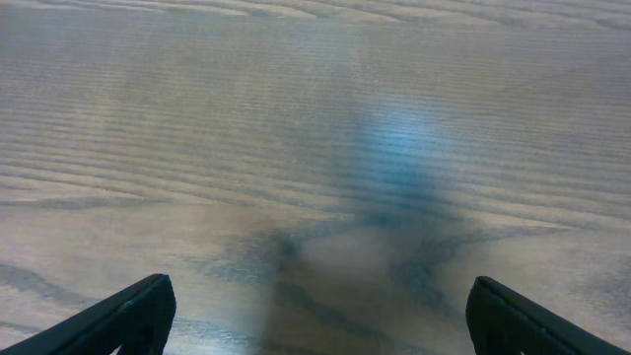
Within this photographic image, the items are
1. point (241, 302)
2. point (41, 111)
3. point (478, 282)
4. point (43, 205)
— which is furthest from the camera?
point (41, 111)

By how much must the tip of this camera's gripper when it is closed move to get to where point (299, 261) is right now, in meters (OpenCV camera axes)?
(-0.010, 0.016, 0.093)

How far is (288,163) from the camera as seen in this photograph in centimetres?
21.7

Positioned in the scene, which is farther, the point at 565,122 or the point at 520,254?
the point at 565,122

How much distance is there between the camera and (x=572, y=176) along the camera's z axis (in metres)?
0.207

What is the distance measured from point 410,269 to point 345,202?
5.5 cm

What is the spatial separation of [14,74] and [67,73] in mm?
45

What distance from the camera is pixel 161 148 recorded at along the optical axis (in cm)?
22.6

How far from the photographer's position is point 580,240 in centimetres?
18.9

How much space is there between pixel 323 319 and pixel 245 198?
0.087m

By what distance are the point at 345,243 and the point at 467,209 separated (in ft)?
0.261

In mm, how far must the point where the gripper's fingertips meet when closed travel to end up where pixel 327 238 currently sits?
99

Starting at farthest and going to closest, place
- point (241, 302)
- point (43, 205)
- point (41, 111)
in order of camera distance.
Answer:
point (41, 111), point (43, 205), point (241, 302)

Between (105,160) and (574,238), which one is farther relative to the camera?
(105,160)

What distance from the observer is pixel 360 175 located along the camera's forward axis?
0.212 m

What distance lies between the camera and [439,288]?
17.9 cm

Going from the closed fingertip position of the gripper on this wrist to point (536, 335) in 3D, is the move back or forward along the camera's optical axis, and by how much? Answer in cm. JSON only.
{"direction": "back", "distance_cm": 3.0}

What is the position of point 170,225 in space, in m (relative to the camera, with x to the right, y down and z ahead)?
(-0.093, 0.030, 0.201)

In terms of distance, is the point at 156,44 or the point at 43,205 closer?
the point at 43,205

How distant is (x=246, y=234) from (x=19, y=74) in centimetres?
24.5

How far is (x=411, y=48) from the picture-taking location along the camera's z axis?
26.1 centimetres

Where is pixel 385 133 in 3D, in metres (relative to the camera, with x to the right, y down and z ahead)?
(0.048, -0.031, 0.225)

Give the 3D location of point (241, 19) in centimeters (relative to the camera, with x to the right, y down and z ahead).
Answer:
(-6.8, -14.1, 28.3)

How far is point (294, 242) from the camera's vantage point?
0.194 m

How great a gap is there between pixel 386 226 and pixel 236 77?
0.535 ft

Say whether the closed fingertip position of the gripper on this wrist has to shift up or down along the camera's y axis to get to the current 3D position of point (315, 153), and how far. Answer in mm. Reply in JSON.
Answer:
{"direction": "up", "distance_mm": 51}

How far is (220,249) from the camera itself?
193mm
